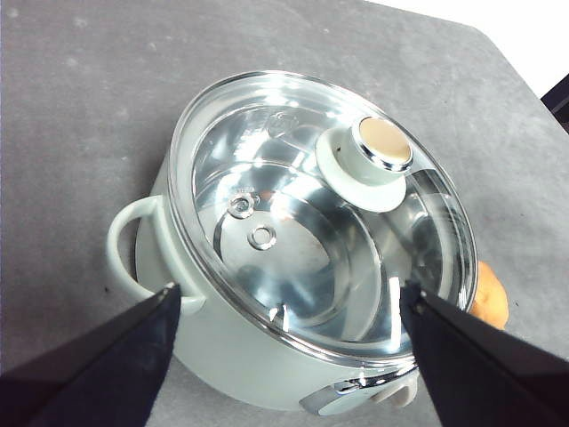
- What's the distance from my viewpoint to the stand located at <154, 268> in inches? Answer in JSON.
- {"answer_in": null}
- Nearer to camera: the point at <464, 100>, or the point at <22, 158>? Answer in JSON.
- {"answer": "point at <22, 158>"}
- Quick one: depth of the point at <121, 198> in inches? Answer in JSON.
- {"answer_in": 14.8}
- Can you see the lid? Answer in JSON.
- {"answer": true}
